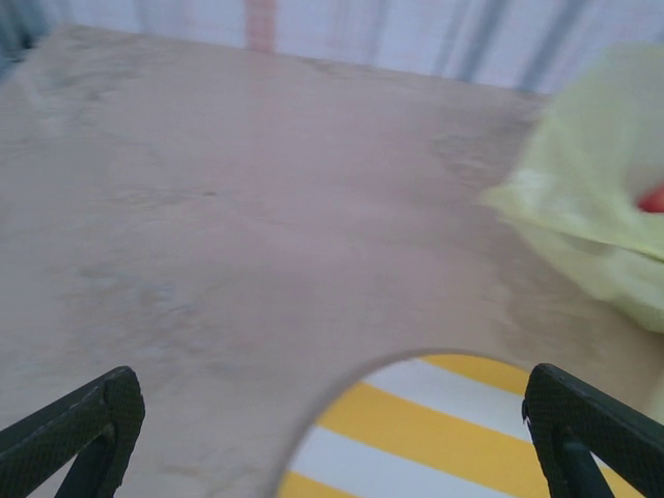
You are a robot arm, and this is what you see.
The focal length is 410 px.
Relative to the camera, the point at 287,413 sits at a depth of 0.260 meters.
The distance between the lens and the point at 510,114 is 0.493 meters.
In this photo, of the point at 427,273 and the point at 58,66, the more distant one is the point at 58,66.
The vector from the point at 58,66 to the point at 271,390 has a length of 0.421 meters.
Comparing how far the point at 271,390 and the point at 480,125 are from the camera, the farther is the point at 480,125.
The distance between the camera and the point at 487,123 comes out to 0.475 meters.
